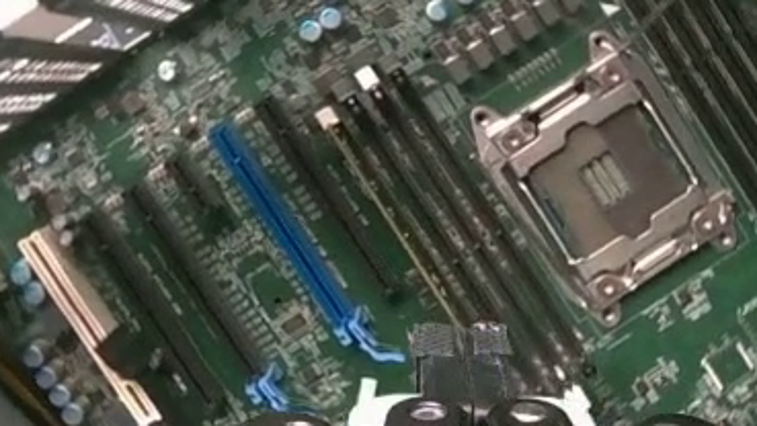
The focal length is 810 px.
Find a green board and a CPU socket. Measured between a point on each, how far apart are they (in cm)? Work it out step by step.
Green board: pixel (721, 341), depth: about 32.5 cm
CPU socket: pixel (598, 162), depth: about 32.1 cm
Offset across the image: about 8.9 cm
Depth offset = 32.5 - 32.1 = 0.4 cm
Distance = sqrt(offset across the image^2 + depth offset^2) = sqrt(8.9^2 + 0.4^2) = 8.9 cm
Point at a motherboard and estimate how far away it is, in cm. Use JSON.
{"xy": [487, 87], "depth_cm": 32.0}
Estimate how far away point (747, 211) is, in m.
0.325
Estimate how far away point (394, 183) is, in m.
0.319
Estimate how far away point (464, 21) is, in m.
0.319
